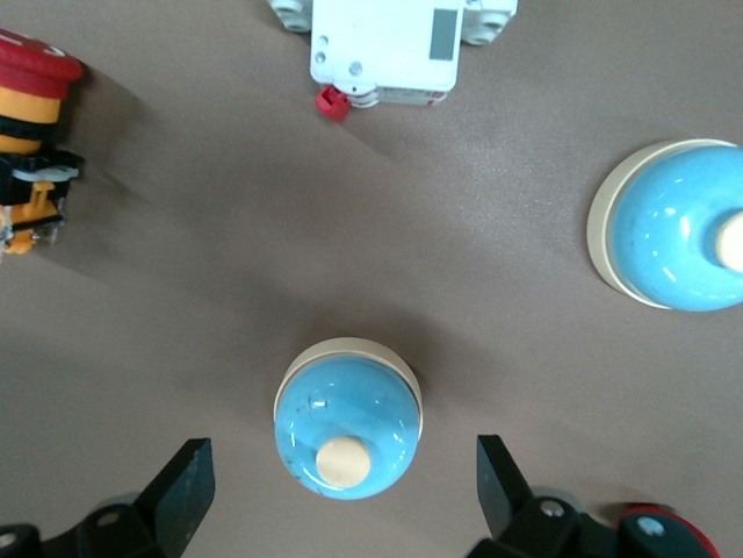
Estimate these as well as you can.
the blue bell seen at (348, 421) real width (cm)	5.9
